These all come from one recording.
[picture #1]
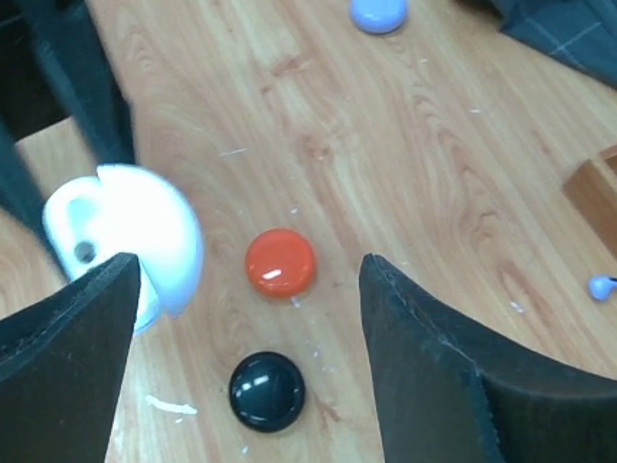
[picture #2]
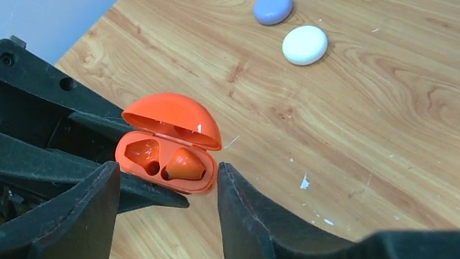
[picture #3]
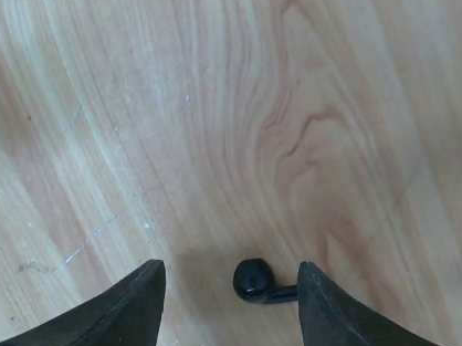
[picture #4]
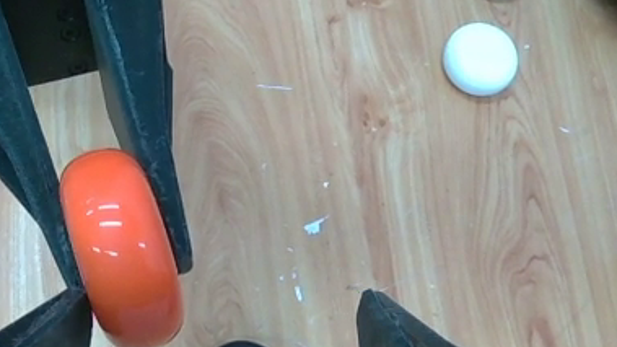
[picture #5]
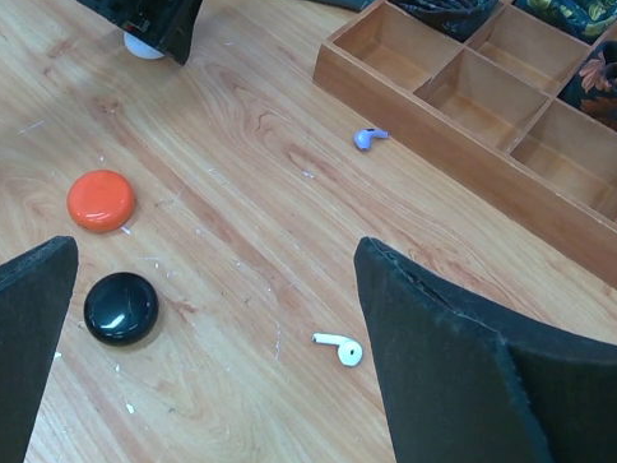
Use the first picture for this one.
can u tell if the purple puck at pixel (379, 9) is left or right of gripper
right
